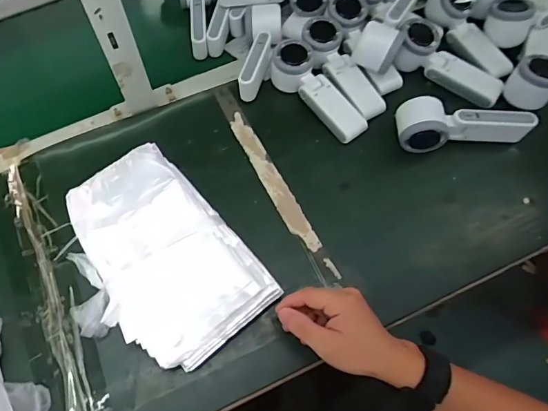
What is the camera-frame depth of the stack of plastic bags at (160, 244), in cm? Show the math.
Opposite edges: (85, 180), (225, 343)
Physical size across the line of sight: about 25.5 cm
Size in pixels = sqrt((225 - 85)^2 + (343 - 180)^2) = 215 px
Focal length: about 420 px
Distance = focal length * physical size / size in pixels = 420 * 25.5 / 215 = 49.8 cm
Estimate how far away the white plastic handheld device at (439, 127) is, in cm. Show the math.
Opposite edges: (396, 131), (538, 117)
Physical size across the line of sight: about 18.3 cm
Size in pixels = sqrt((538 - 396)^2 + (131 - 117)^2) = 143 px
Distance = focal length * physical size / size in pixels = 420 * 18.3 / 143 = 53.7 cm
